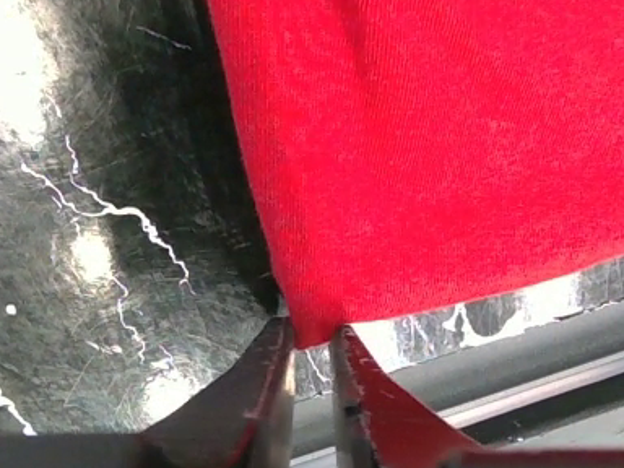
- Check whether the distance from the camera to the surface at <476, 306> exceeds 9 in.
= no
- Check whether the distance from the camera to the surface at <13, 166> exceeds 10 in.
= no
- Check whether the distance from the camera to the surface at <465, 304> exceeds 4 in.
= yes
